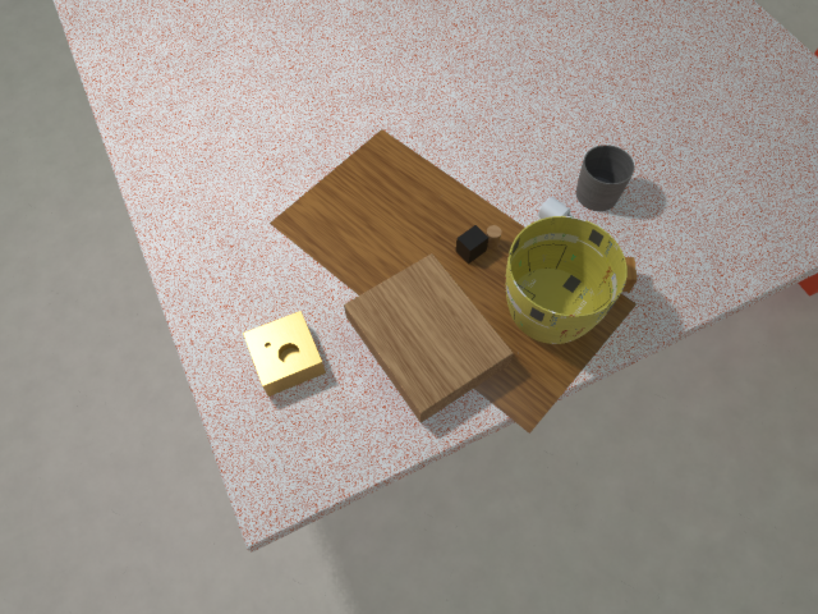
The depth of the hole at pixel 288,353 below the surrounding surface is 1.6 cm.
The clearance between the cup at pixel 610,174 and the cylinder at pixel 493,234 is 13.9 cm.
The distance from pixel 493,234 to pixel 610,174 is 21.6 cm.
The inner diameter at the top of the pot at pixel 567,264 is 13.9 cm.
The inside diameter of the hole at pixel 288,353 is 2.8 cm.
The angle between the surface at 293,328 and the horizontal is 0 deg.
